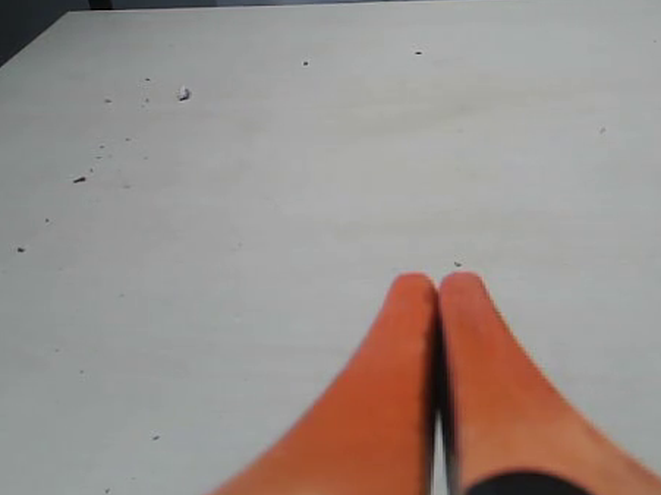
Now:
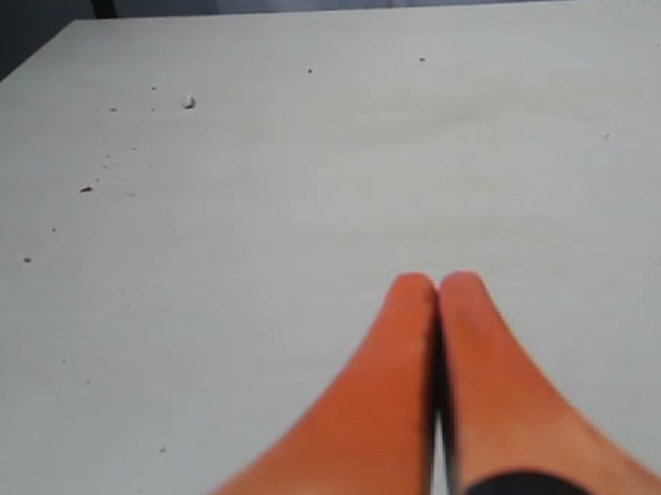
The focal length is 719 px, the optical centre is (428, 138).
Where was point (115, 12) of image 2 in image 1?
[110, 4]
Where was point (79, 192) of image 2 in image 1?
[73, 183]
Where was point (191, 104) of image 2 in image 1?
[186, 96]
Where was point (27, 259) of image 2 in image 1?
[20, 250]
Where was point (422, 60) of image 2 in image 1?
[419, 53]
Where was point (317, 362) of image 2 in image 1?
[312, 354]
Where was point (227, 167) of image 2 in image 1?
[223, 159]
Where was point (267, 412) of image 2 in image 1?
[262, 403]
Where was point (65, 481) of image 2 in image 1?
[58, 471]
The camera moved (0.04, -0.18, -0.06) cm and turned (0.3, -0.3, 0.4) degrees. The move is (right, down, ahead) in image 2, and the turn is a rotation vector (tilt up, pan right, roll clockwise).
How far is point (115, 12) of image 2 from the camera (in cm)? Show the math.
In image 1: (110, 4)
Lens distortion: small
Corrected for the turn = (110, 4) rotated by (-0.3, 0.3, -0.4) degrees = (114, 10)
Parallax in y = 10 - 12 = -2 px, too small to triangulate
Depth ≈ 75.6 cm
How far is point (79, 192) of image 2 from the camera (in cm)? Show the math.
In image 1: (73, 183)
Lens distortion: small
Corrected for the turn = (73, 183) rotated by (-0.3, 0.3, -0.4) degrees = (78, 189)
Parallax in y = 189 - 192 = -3 px, too small to triangulate
Depth ≈ 46.5 cm
